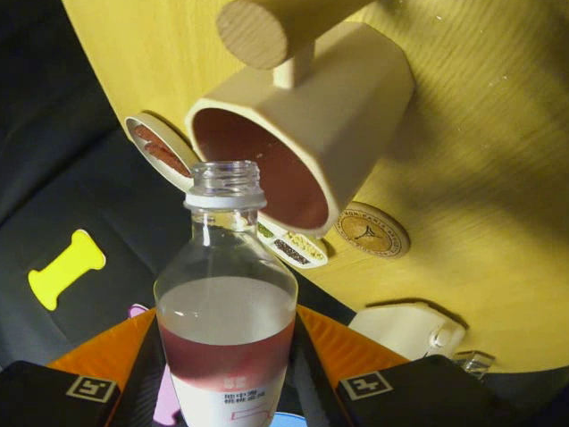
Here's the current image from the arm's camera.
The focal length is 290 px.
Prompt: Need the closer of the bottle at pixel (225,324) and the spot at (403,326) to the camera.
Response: The bottle at pixel (225,324)

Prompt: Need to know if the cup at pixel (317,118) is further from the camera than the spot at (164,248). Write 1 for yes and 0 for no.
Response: 0

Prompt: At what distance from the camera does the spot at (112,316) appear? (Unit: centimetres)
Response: 61.9cm

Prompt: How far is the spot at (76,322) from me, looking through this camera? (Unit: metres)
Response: 0.602m

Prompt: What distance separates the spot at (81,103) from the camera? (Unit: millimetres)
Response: 711mm

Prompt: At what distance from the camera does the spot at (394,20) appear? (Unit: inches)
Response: 4.9in

